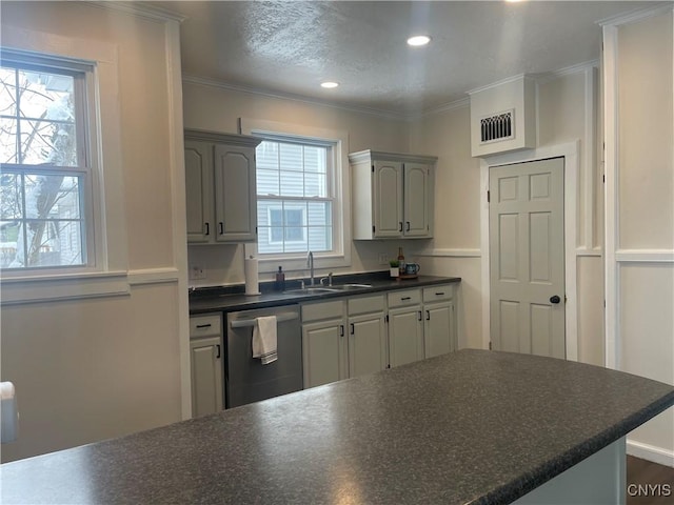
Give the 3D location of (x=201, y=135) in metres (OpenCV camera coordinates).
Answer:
(-0.97, -0.84, 3.31)

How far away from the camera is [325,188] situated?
452cm

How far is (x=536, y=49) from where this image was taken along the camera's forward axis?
3.25 meters

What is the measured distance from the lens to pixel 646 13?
2.68 m

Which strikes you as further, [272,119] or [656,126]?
[272,119]

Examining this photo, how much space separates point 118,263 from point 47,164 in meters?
0.61

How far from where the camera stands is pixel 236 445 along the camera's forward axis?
3.39 feet

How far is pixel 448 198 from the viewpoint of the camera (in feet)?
15.6

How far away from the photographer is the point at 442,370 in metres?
1.58

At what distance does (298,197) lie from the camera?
4.30 meters

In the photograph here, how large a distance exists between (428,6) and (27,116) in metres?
2.19

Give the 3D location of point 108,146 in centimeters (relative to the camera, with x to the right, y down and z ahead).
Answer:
(-121, -56, 244)

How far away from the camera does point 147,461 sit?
3.20 ft

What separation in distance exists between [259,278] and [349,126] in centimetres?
178

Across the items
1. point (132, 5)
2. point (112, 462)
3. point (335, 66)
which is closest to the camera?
point (112, 462)

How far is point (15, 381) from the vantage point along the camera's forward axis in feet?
7.23

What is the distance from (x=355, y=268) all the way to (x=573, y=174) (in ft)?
6.92

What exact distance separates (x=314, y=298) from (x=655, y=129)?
8.01ft

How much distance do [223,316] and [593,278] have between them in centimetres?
279

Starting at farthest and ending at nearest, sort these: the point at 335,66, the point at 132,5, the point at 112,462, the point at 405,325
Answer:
1. the point at 405,325
2. the point at 335,66
3. the point at 132,5
4. the point at 112,462

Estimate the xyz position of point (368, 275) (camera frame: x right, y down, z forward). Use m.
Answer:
(0.32, 0.23, 4.69)

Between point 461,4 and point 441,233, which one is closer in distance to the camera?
point 461,4

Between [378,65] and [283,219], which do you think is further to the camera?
[283,219]
